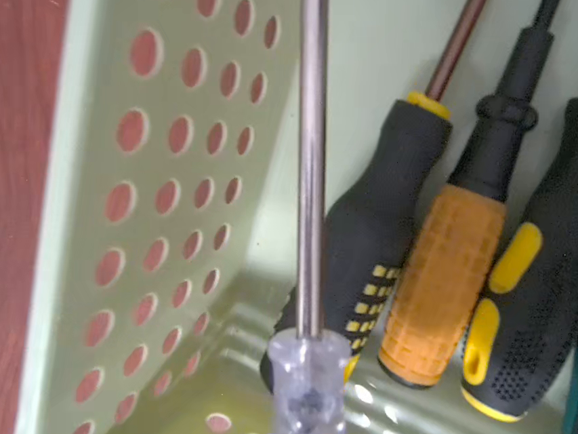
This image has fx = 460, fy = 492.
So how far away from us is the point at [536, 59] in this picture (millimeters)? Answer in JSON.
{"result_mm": 121}

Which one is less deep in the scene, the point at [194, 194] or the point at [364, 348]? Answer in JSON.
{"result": "point at [194, 194]"}

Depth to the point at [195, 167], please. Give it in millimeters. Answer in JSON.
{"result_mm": 123}

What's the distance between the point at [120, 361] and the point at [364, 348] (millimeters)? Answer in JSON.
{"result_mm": 78}

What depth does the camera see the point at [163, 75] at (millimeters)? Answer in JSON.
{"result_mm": 102}

